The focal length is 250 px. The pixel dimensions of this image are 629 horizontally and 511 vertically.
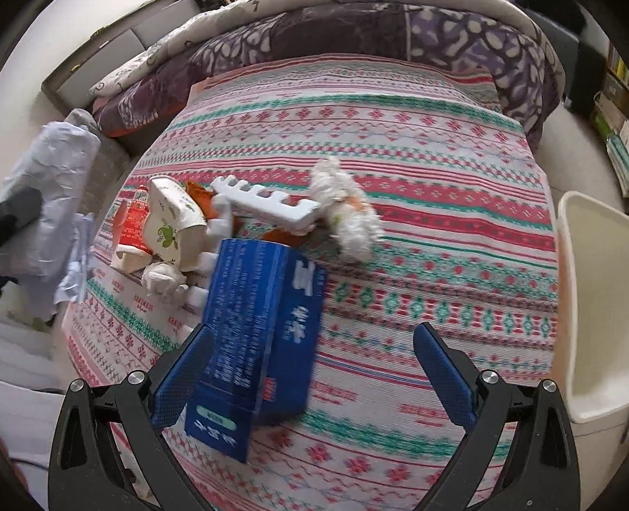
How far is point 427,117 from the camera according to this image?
21.4 cm

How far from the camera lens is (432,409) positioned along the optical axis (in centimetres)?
12.1

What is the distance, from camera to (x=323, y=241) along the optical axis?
0.190 metres

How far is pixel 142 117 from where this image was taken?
2.126 feet

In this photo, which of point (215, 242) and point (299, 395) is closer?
point (299, 395)

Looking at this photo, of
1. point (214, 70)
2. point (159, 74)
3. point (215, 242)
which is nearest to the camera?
point (215, 242)

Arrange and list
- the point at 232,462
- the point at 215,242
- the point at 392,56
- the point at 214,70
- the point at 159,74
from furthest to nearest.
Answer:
the point at 159,74 > the point at 214,70 > the point at 392,56 > the point at 215,242 > the point at 232,462

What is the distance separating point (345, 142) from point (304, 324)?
0.587ft

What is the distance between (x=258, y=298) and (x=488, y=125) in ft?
0.931

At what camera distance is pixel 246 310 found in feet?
0.467

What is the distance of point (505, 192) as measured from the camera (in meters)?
0.163

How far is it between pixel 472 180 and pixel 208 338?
22.4 cm

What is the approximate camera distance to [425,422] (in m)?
0.119

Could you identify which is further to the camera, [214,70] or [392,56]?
[214,70]

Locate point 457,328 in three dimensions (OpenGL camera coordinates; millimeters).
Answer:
(94, -48, -137)

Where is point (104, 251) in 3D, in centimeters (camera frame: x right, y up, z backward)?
(-32.8, 0.8, -28.1)

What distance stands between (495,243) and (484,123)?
15.0 cm

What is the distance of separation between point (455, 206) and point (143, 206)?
1.051 ft

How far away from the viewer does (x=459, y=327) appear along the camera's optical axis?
0.137 m

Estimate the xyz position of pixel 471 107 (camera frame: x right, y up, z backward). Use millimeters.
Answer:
(176, 168, -198)

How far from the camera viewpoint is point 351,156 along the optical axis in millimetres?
219

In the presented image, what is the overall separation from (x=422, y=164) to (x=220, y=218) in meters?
0.186

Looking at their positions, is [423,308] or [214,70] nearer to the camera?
[423,308]
